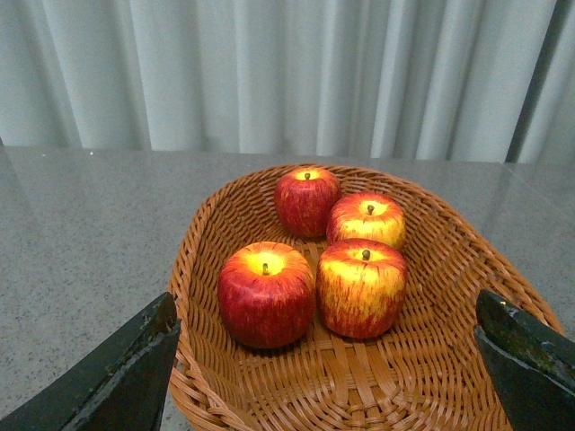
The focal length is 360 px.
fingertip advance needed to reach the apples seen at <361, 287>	11 centimeters.
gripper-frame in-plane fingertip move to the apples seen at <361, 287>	Right: 4 centimeters / down: 9 centimeters.
